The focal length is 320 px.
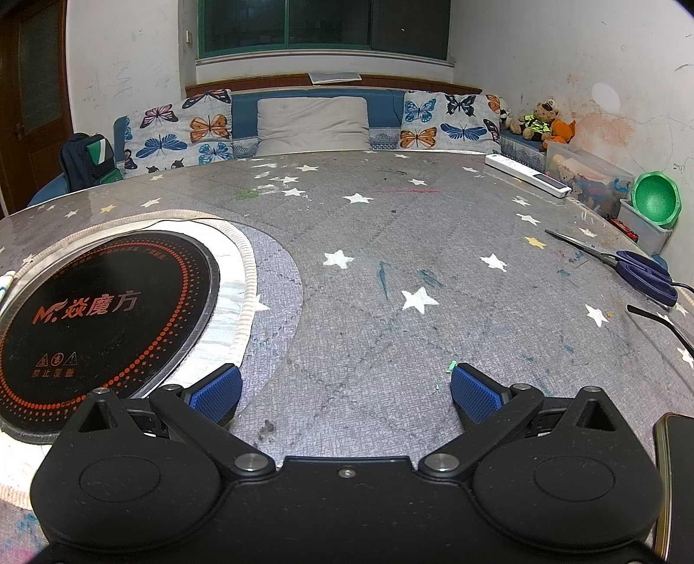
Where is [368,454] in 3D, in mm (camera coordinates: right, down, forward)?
(8, 69, 125)

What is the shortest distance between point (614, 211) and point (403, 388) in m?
1.60

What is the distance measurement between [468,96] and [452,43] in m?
1.12

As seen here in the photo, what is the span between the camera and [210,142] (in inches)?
55.92

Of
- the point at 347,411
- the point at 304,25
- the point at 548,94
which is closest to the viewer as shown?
the point at 347,411

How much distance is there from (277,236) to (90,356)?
0.581ft

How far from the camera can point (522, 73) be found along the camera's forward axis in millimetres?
1532

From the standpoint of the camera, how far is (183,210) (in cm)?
31.3

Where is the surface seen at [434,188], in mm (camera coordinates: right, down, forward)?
(105, -127, 376)

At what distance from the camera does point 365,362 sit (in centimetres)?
16.5

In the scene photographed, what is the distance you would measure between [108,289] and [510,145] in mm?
1966

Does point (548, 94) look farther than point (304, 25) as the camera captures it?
No

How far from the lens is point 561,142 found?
4.465ft

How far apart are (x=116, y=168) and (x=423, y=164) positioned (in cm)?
147.9

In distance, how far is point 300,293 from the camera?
209 mm

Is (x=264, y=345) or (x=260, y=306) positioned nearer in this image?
(x=264, y=345)

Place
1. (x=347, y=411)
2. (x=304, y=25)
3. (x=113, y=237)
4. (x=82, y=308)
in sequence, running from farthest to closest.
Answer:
(x=304, y=25) > (x=113, y=237) > (x=82, y=308) > (x=347, y=411)

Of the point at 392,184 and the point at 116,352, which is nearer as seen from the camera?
the point at 116,352

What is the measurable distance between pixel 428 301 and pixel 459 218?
0.480 feet

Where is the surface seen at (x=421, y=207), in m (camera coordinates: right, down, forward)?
(0.075, -0.088, 0.325)

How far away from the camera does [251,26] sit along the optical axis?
1762 mm

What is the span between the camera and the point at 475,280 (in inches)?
8.84

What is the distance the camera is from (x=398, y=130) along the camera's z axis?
1713 millimetres
